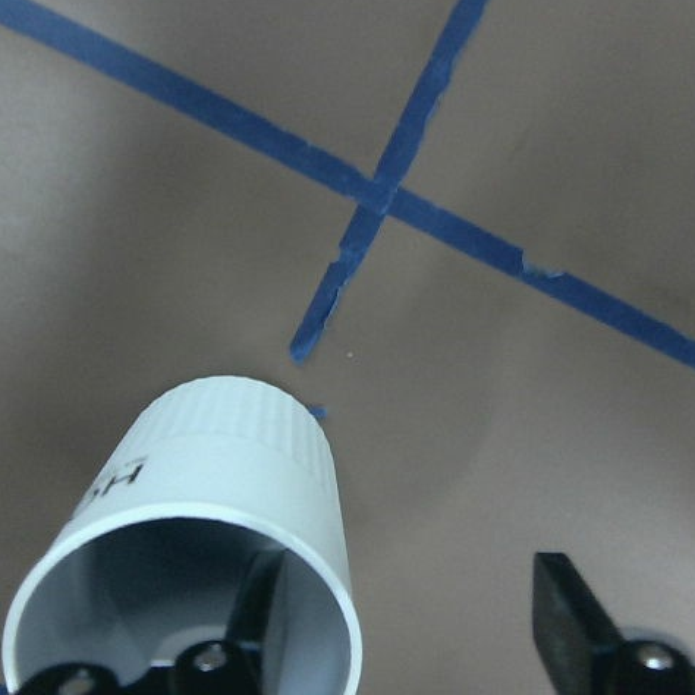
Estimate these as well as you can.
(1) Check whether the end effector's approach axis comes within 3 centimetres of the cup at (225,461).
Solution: No.
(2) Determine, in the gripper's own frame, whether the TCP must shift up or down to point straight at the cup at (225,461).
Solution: The gripper should go up.
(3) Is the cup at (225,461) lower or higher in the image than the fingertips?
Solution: The cup at (225,461) is higher in the image.
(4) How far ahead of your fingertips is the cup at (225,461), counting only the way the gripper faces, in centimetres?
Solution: 1.9 centimetres in the pointing direction.
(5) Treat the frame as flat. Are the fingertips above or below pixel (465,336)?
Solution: In the frame, the fingertips are below pixel (465,336).
